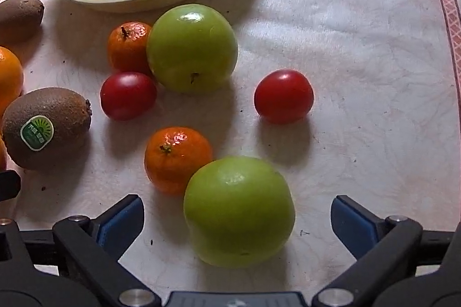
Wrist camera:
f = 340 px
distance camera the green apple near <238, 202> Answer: approx. 123 millimetres
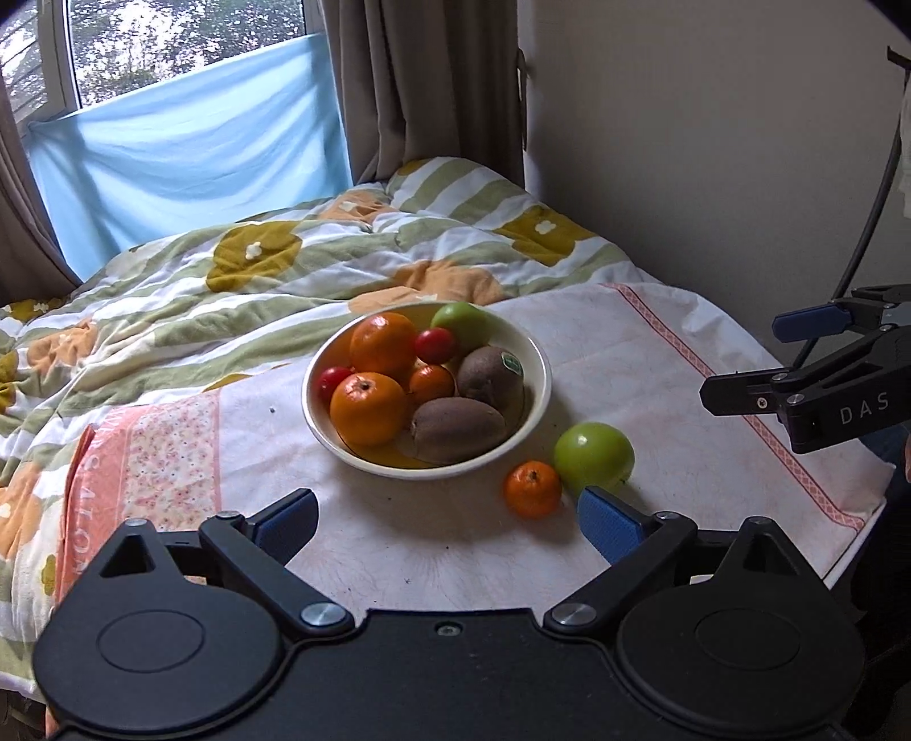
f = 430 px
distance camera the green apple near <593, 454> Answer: approx. 261 millimetres
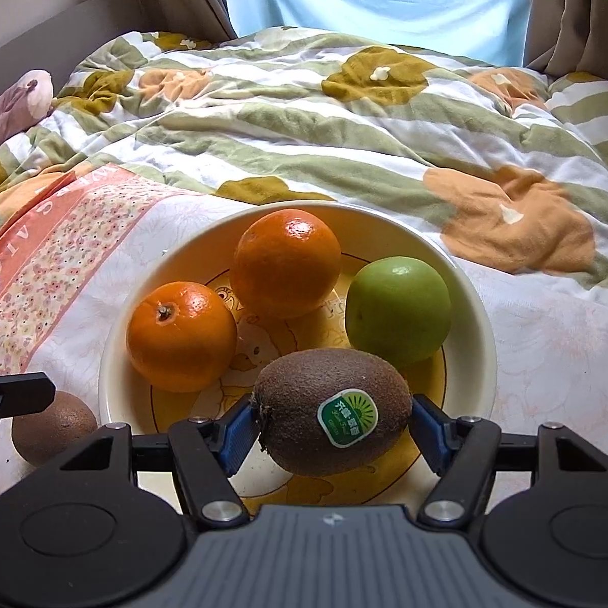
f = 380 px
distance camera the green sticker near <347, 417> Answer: approx. 112 millimetres
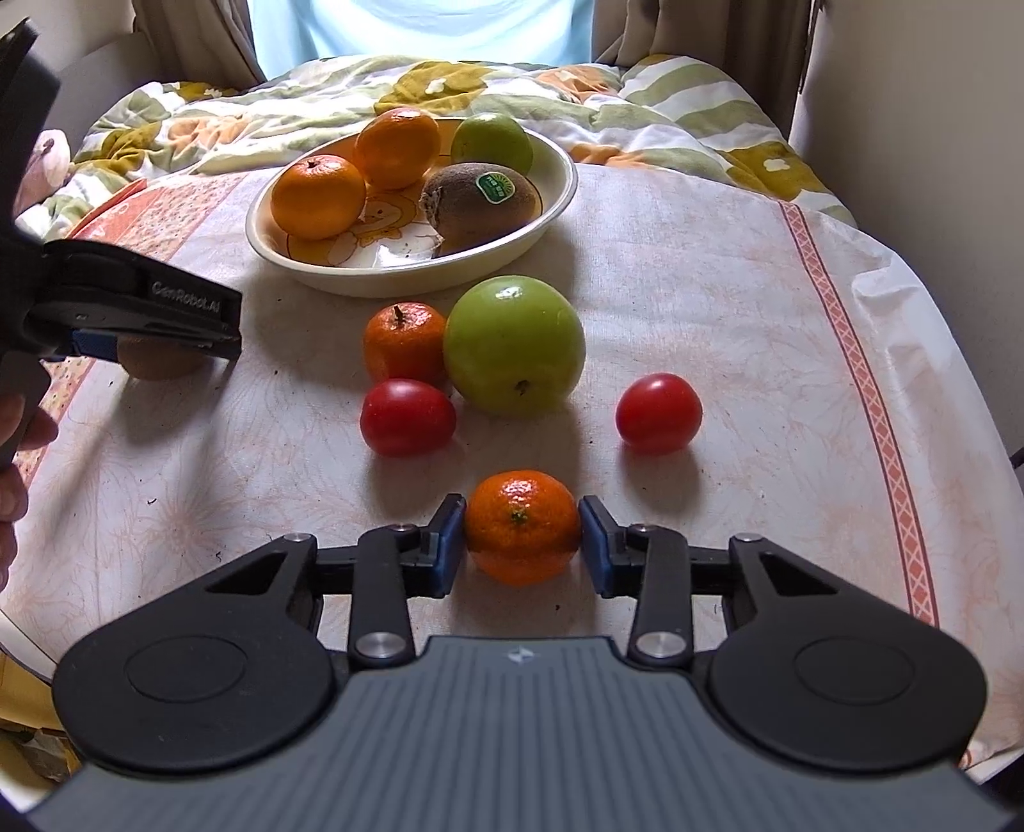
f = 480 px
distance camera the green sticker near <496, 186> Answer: approx. 226 millimetres
